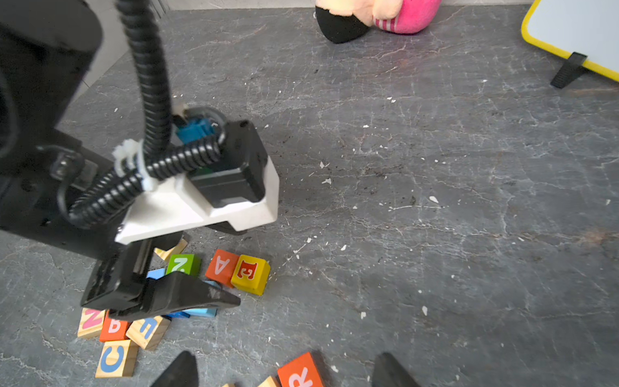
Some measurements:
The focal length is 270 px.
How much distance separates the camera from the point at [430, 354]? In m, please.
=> ~0.216 metres
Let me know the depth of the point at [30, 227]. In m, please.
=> ~0.128 metres
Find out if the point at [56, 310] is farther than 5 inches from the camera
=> yes
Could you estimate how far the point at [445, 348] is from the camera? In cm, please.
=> ~21.7 centimetres
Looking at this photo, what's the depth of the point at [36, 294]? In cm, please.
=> ~31.2 centimetres
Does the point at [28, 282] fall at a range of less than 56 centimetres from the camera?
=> yes
